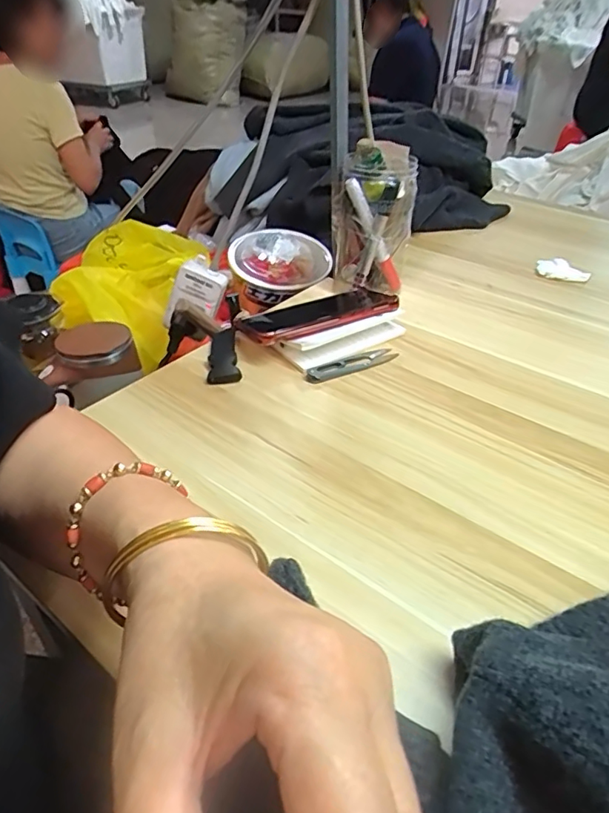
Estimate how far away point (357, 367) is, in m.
0.532
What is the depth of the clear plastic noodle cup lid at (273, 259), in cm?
79.1
